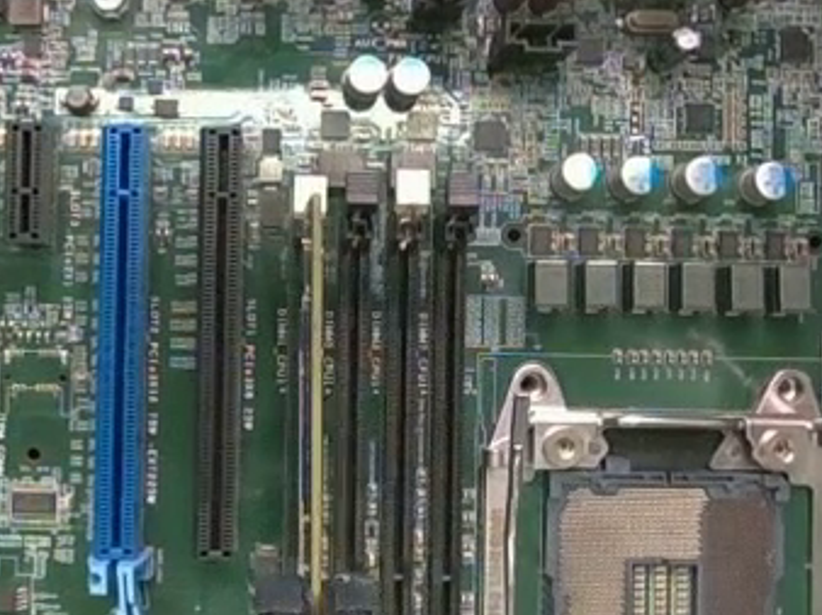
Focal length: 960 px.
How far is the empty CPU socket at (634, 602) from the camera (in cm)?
20.8
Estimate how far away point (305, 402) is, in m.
0.20
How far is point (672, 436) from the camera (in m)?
0.20
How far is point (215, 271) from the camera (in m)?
0.20
